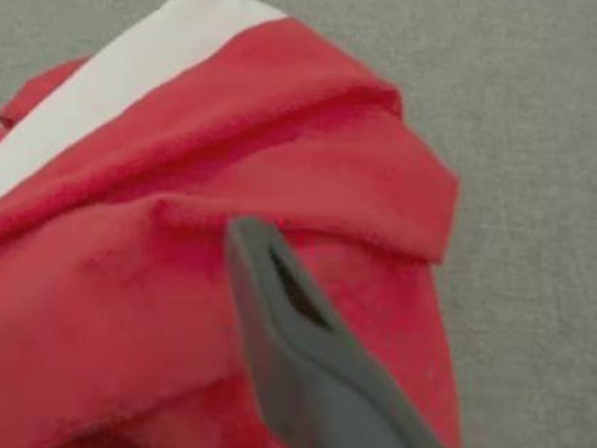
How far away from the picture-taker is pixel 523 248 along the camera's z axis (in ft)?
0.648

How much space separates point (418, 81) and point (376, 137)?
73mm

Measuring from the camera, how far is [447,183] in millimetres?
180

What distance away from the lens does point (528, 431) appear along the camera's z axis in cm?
16.7

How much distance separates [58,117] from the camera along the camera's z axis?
16.3cm

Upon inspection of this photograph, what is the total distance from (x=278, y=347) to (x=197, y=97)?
0.095 metres

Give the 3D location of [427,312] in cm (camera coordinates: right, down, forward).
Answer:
(2.5, 1.8, 15.7)

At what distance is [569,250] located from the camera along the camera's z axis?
0.199m

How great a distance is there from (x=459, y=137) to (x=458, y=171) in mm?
15

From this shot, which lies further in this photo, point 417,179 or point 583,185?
point 583,185

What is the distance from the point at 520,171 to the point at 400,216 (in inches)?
2.60

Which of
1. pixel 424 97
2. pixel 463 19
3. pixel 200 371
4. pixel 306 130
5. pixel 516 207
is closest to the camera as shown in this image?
pixel 200 371

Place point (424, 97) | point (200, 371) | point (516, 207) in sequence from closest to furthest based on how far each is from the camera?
point (200, 371)
point (516, 207)
point (424, 97)

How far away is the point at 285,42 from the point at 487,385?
96mm

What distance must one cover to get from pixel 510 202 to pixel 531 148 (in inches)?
0.92

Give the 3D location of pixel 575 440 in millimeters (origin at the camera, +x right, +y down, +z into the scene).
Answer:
(54, 44, 166)

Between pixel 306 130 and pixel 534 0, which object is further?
pixel 534 0

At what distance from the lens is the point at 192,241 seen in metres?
0.120

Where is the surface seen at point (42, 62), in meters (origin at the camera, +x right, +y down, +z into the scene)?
(-0.096, -0.063, 0.253)

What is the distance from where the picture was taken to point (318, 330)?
88 mm

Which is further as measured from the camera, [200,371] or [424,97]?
[424,97]

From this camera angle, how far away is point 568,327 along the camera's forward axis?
0.184m

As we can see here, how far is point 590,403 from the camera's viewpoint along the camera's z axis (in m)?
0.172
